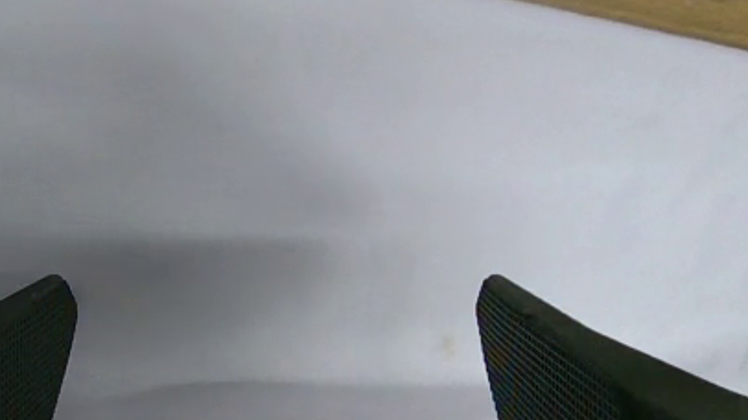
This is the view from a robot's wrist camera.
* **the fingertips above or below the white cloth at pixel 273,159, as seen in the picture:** below
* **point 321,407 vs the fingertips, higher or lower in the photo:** lower
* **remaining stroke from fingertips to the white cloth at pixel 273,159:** 0.03 metres
